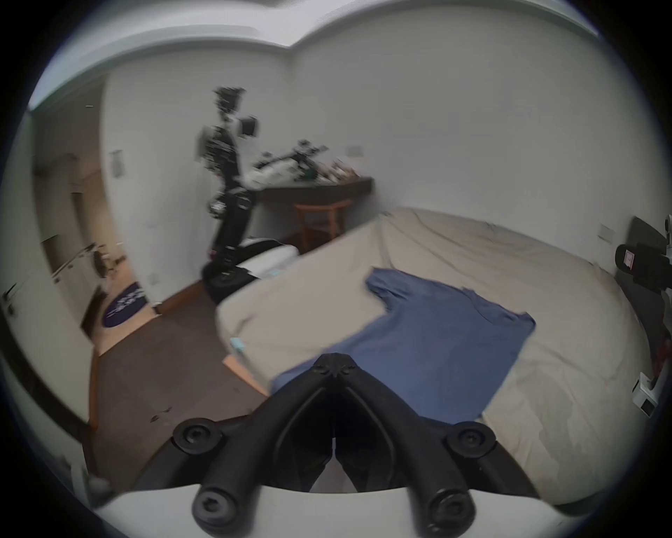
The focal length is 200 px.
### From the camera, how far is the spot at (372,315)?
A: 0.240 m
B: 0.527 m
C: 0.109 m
B

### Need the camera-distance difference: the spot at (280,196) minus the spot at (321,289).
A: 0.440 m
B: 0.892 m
B

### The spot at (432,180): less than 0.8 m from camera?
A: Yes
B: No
B

